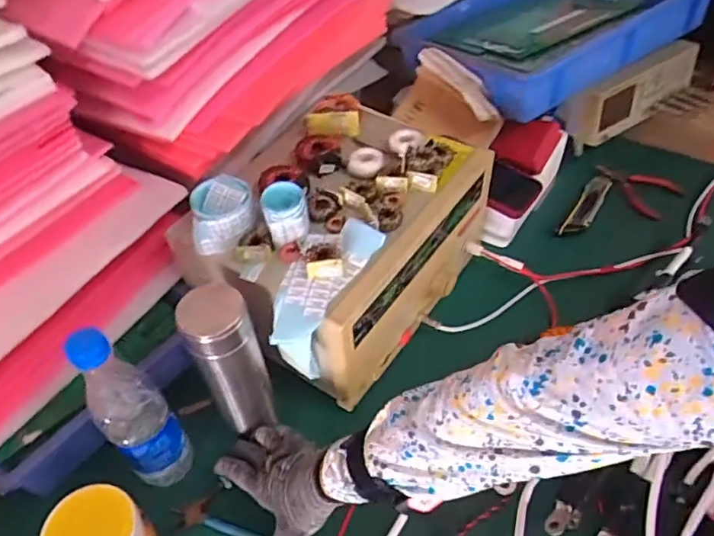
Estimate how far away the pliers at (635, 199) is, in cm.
83.4
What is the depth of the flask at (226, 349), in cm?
56.3
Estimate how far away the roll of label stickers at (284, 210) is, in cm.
58.8
